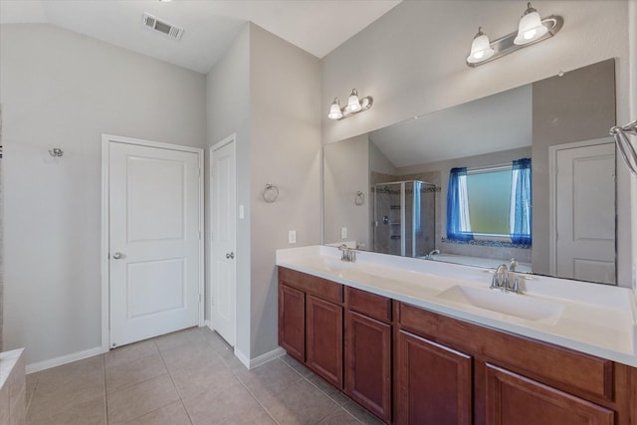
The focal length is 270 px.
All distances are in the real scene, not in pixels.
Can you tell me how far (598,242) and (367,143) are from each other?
1.61m

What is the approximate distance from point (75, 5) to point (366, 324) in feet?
10.7

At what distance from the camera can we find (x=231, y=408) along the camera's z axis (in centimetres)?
183

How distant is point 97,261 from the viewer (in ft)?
8.30

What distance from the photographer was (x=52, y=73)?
7.66 feet

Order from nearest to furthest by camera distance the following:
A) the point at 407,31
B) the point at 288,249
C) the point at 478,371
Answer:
the point at 478,371 → the point at 407,31 → the point at 288,249

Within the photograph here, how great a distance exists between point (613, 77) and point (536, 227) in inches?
30.1

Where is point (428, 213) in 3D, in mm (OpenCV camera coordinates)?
(814, 7, 1963)

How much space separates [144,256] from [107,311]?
582 mm

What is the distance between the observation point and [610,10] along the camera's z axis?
123 cm

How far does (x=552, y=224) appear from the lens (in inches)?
55.2

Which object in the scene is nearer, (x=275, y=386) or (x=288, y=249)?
(x=275, y=386)

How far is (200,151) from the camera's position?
10.3 ft

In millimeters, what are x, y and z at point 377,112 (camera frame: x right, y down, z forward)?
(507, -853, 2273)

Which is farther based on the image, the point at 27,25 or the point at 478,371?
the point at 27,25

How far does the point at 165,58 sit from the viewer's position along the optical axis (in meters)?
2.85

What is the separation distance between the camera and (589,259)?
1.29 metres

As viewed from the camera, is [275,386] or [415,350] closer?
[415,350]

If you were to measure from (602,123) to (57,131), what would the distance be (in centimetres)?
383

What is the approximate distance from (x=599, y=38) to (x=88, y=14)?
3.49 meters

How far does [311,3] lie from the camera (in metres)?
2.08

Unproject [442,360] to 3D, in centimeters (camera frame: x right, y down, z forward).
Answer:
(60, 72, 129)

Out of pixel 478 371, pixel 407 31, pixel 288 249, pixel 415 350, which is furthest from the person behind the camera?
pixel 288 249
